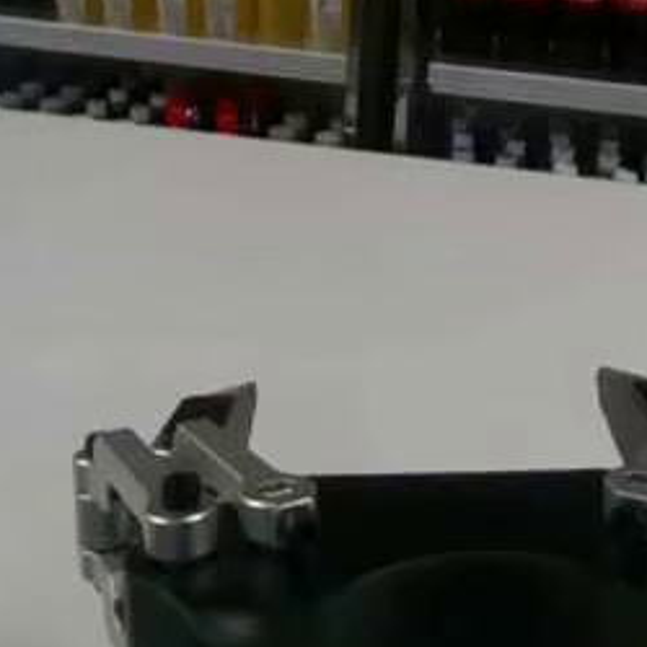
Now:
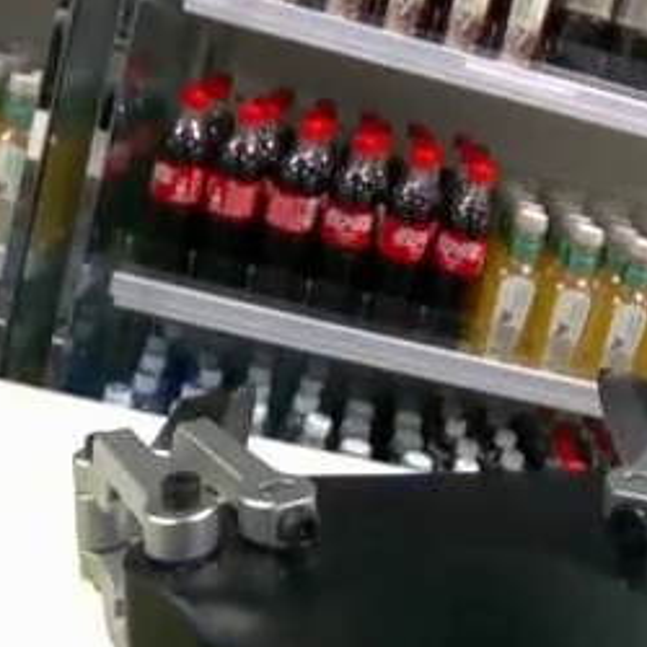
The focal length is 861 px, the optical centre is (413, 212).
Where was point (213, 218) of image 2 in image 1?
[512, 1]
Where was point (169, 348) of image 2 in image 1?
[471, 126]
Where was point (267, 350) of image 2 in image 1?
[566, 118]
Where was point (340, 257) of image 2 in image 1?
[633, 21]
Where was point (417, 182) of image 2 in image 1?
out of view
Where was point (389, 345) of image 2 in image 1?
out of view
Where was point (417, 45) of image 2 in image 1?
out of view
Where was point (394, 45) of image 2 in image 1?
out of view
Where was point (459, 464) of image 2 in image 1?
out of view
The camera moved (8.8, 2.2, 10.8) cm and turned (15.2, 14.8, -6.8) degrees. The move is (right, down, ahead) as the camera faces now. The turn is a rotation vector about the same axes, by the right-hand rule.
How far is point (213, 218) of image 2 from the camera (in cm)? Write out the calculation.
Match in image 1: (512, 1)
Lens distortion: small
Corrected for the turn = (512, 1) rotated by (-15.2, -14.8, 6.8) degrees = (298, 234)
Shift in x = 298 - 213 = 85 px
Pixels from centre = 298 - 413 = -115 px
Depth = (focal length * move right - pixels from centre * move ahead) / shift = (861 * 8.8 - (-115) * 10.8) / 85 = (7576.8 - (-1242)) / 85 = 8818.8 / 85 = 103.8 cm
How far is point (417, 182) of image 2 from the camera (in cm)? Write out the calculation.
Match in image 1: out of view, so can't triangulate
Depth ~ 105.3 cm
